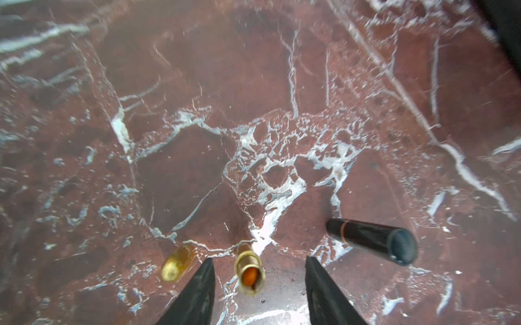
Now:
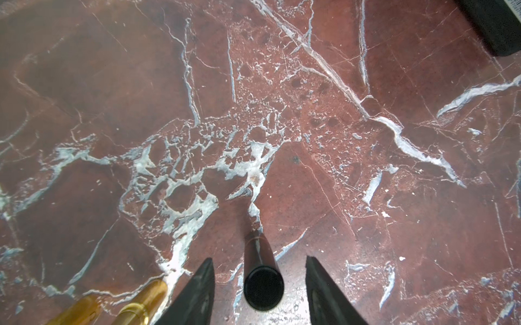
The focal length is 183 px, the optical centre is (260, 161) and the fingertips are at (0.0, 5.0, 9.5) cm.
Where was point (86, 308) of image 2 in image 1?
[187, 255]
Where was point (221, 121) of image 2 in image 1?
[315, 119]
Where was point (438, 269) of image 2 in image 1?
[489, 289]
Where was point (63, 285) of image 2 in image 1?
[167, 230]
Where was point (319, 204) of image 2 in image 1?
[390, 208]
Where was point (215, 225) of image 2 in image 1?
[302, 206]
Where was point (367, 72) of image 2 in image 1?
[436, 105]
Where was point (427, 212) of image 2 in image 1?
[482, 235]
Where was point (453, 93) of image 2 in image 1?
[507, 138]
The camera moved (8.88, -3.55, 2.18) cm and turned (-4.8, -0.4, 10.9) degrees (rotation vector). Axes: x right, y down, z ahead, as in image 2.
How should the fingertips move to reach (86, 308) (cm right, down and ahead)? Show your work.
Match in image 1: (187, 255)
Lens distortion: small
Corrected for the turn = (187, 255) rotated by (4.8, 0.4, -10.9) degrees = (208, 248)
Shift in x = 208 - 86 = 122 px
Pixels from centre = 208 - 260 = -52 px
Depth = (focal length × move right - pixels from centre × move ahead) / shift = (183 × 8.88 - (-52) × 2.18) / 122 = (1625.04 - (-113.36)) / 122 = 1738.4 / 122 = 14.2 cm
Right of the camera ≈ -13.6 cm
Down from the camera ≈ 10.7 cm
From the fingertips = (right, down, depth) - fingertips = (-13.6, 10.7, 14.2) - (0.0, 5.0, 9.5) = (-13.6, 5.7, 4.7) cm
Between the fingers? no
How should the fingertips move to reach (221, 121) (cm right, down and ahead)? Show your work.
Match in image 1: (315, 119)
Lens distortion: small
Corrected for the turn = (315, 119) rotated by (4.8, 0.4, -10.9) degrees = (307, 92)
Shift in x = 307 - 221 = 86 px
Pixels from centre = 307 - 260 = 47 px
Depth = (focal length × move right - pixels from centre × move ahead) / shift = (183 × 8.88 - 47 × 2.18) / 86 = (1625.04 - 102.46) / 86 = 1522.58 / 86 = 17.7 cm
Right of the camera ≈ -3.8 cm
Down from the camera ≈ -3.7 cm
From the fingertips = (right, down, depth) - fingertips = (-3.8, -3.7, 17.7) - (0.0, 5.0, 9.5) = (-3.8, -8.7, 8.2) cm
Between the fingers? no
